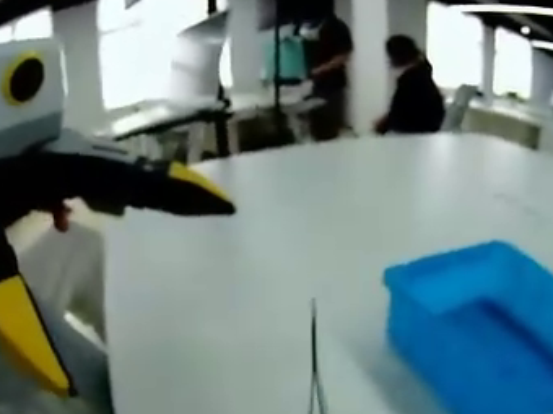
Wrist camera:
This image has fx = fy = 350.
Hey, which is nearer the camera, the spot at pixel (241,377) or the spot at pixel (72,77)?
=> The spot at pixel (241,377).
I want to know how far the spot at pixel (456,159) is from the camera. No need to be exact. Don't use digits.
=> Sixty-nine centimetres.
I want to know how far the spot at pixel (378,51) is from the camera. No need to be exact. Don't use digits.
=> Three hundred fifty-six centimetres.
What distance is there between the spot at pixel (241,377) and the spot at pixel (264,103)? No need to be exact. Don't use digits.
=> Two hundred six centimetres.
Tell which is farther away: the spot at pixel (56,271) or the spot at pixel (264,103).
=> The spot at pixel (264,103).
How far into the scene is the spot at pixel (85,44), counting from the camera? No need to be exact. Don't use digits.
=> Three hundred twenty-five centimetres.
